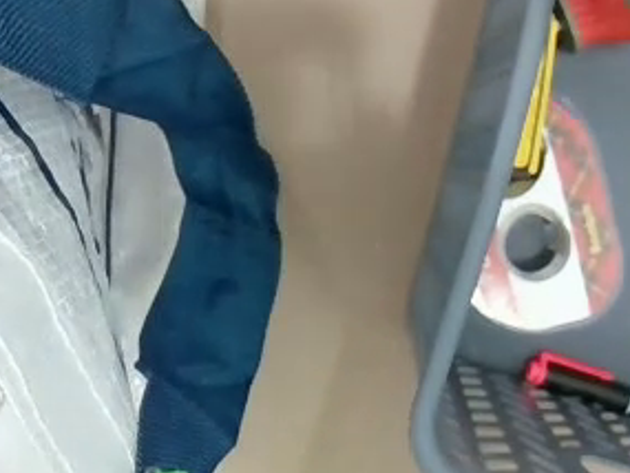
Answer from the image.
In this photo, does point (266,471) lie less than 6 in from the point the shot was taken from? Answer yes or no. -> no
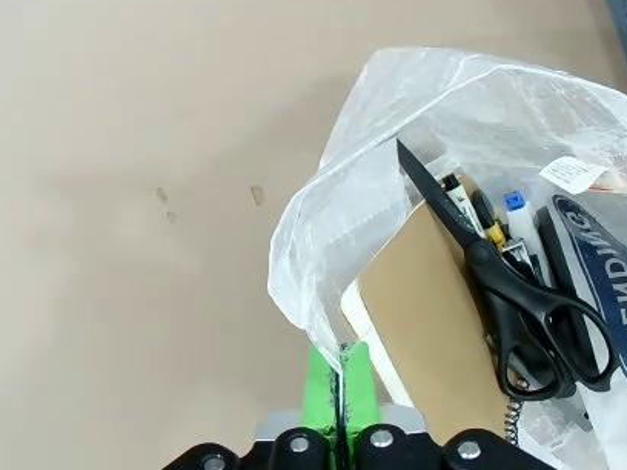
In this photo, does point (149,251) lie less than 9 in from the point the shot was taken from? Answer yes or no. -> no
